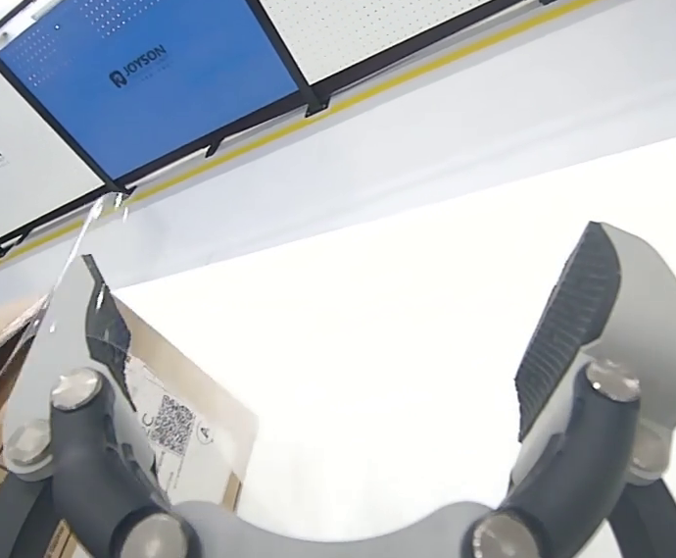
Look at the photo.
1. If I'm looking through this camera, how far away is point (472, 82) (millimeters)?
1808 mm
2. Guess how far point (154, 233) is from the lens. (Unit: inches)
90.5 in
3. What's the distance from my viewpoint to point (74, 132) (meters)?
2.609 m
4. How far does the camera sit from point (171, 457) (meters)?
0.282 m
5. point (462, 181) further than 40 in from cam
yep
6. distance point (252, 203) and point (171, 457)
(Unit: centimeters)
180.7 cm
